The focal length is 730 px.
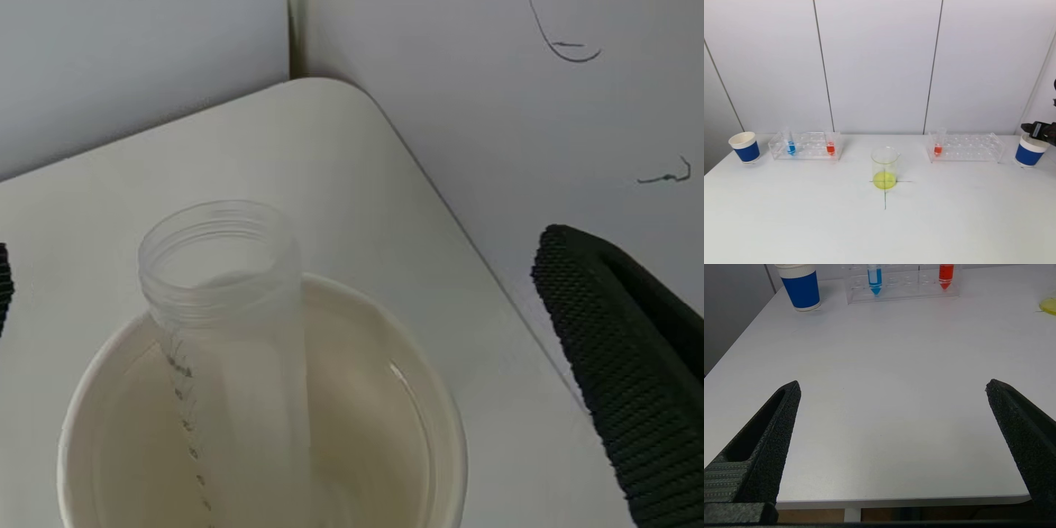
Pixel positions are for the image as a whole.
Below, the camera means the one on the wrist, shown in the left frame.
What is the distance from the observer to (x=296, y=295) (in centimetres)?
15.3

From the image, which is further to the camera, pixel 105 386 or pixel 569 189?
pixel 569 189

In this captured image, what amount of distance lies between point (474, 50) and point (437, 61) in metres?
0.023

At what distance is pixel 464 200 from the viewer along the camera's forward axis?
265 mm

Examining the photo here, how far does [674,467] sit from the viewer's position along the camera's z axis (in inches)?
3.79

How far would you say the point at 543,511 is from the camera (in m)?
0.227

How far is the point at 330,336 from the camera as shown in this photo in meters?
0.154

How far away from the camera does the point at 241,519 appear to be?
0.477ft

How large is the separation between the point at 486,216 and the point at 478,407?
0.062 meters

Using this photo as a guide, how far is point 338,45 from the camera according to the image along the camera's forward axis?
31.4cm

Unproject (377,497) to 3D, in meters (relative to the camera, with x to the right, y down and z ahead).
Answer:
(0.005, 0.047, 0.147)

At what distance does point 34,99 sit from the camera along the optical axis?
10.99 inches

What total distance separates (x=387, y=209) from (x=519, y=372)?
7.6 centimetres

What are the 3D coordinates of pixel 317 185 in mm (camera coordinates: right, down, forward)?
(-15, -30, 288)

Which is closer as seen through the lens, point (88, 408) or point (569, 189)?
point (88, 408)

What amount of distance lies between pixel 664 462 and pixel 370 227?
0.610 feet

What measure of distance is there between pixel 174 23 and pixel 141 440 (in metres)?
0.195

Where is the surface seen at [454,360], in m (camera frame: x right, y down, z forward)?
(0.032, 0.032, 0.251)

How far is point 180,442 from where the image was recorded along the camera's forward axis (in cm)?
15.0

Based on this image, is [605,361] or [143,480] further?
[143,480]

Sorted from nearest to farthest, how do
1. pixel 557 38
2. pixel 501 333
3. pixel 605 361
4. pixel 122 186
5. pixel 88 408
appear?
pixel 605 361 < pixel 88 408 < pixel 557 38 < pixel 501 333 < pixel 122 186

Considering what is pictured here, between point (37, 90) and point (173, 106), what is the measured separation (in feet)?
0.204

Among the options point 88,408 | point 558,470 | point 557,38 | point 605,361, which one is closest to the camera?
point 605,361
